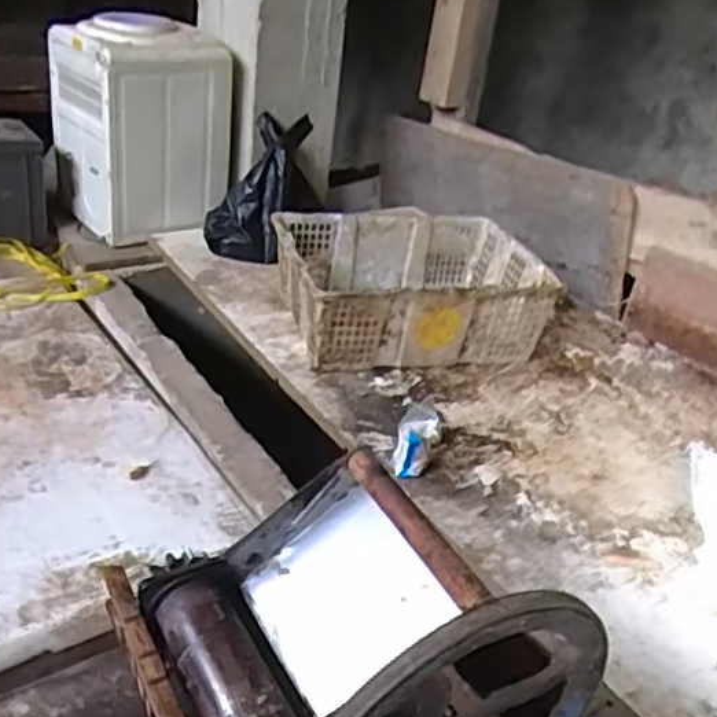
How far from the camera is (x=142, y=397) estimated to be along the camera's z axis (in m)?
1.245

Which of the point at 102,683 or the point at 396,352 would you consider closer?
the point at 102,683

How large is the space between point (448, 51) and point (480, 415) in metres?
1.116

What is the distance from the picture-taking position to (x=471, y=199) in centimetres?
190.9

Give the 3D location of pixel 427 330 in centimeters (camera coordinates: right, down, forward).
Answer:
(11.9, -4.9, 132.8)

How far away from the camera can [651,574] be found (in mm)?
1004

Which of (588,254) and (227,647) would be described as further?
(588,254)

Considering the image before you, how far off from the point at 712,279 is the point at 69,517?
1.217 meters

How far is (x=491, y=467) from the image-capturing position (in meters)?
1.159

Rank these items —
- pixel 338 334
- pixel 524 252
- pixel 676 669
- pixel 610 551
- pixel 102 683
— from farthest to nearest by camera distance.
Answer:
pixel 524 252, pixel 338 334, pixel 610 551, pixel 676 669, pixel 102 683

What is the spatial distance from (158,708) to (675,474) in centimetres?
92.2

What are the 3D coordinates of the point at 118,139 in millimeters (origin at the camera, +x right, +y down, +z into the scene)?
(-538, -492, 1698)

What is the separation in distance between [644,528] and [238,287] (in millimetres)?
868

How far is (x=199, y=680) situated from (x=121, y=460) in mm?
621

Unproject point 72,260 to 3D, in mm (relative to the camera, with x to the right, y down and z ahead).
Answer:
(-646, -221, 1703)

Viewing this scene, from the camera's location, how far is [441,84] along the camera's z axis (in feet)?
6.552

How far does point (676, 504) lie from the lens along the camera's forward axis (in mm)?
1143

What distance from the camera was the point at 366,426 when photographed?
1.204m

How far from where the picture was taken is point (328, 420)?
4.001 feet

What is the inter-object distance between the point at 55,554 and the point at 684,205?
4.219ft

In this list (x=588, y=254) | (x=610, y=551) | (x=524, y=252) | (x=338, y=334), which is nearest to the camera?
(x=610, y=551)

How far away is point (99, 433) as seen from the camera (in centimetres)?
116.1
